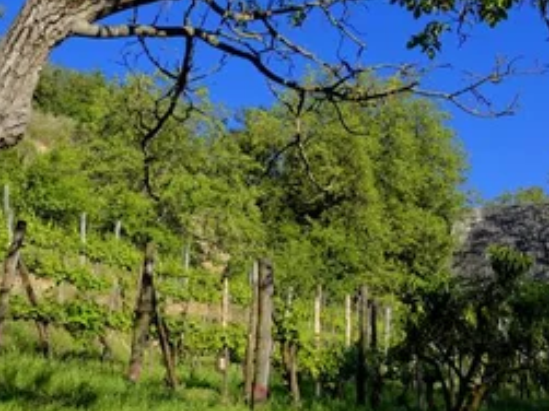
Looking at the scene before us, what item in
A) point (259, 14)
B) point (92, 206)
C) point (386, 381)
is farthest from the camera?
point (92, 206)

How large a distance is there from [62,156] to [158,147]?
4.66 metres

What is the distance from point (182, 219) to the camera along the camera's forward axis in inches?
1267

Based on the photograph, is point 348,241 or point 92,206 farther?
point 348,241

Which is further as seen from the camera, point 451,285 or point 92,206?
point 92,206

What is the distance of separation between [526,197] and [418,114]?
25.6 meters

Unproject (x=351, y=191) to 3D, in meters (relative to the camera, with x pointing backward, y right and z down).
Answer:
(-41.84, 3.85, -0.75)

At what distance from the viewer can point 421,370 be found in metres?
15.4

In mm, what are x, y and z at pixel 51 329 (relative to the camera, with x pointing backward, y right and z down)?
(-15364, -4277, 2357)

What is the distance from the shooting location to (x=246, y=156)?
39992 millimetres

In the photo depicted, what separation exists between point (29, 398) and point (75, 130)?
38829 mm

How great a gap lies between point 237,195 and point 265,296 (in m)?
23.2

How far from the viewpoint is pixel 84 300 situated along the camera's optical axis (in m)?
15.4

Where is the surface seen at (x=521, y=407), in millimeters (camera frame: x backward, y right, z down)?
(-20757, 6059, 4975)

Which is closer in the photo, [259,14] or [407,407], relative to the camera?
[259,14]

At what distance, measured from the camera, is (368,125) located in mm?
44381

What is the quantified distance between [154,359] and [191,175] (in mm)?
17561

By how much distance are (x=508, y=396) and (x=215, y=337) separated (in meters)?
11.2

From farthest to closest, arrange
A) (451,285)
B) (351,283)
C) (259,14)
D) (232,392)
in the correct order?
1. (351,283)
2. (451,285)
3. (232,392)
4. (259,14)

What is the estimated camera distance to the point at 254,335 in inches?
450

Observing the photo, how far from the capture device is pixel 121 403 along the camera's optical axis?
29.5 feet

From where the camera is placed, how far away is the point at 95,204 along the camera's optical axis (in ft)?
101

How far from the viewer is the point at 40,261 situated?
16.0 m
